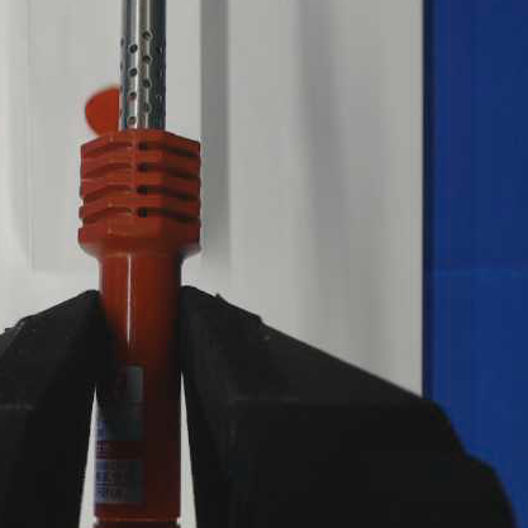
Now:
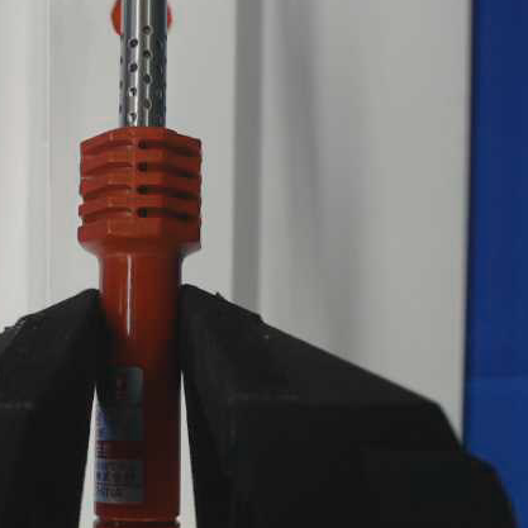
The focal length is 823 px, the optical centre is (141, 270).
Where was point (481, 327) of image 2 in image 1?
[444, 222]
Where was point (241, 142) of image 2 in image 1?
[212, 46]
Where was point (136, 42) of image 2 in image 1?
moved
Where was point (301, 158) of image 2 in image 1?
[269, 61]
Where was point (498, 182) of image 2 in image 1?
[456, 85]
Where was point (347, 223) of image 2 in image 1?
[314, 123]
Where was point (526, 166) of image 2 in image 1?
[483, 69]
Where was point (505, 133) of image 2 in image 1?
[463, 38]
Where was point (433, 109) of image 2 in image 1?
[393, 14]
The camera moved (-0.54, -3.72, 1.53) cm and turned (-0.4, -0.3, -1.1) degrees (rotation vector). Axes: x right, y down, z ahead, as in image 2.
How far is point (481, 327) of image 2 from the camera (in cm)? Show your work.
Same point in image 1: (444, 222)
Lens distortion: small
With the camera's turn undone = (444, 222) rotated by (0.4, 0.3, 1.1) degrees = (450, 222)
Disparity in y = 222 - 327 = -105 px
Pixels from centre = 222 - 270 = -48 px
Depth = (focal length * move down - pixels from centre * move ahead) / disparity = (823 * (-3.72) - (-48) * 1.53) / (-105) = (-3061.56 - (-73.44)) / (-105) = -2988.12 / (-105) = 28.5 cm
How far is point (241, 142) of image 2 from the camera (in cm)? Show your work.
Same point in image 1: (212, 46)
Lens distortion: small
With the camera's turn undone = (212, 46) rotated by (0.4, 0.3, 1.1) degrees = (221, 41)
Disparity in y = 41 - 142 = -101 px
Pixels from centre = 41 - 270 = -229 px
Depth = (focal length * move down - pixels from centre * move ahead) / disparity = (823 * (-3.72) - (-229) * 1.53) / (-101) = (-3061.56 - (-350.37)) / (-101) = -2711.19 / (-101) = 26.8 cm
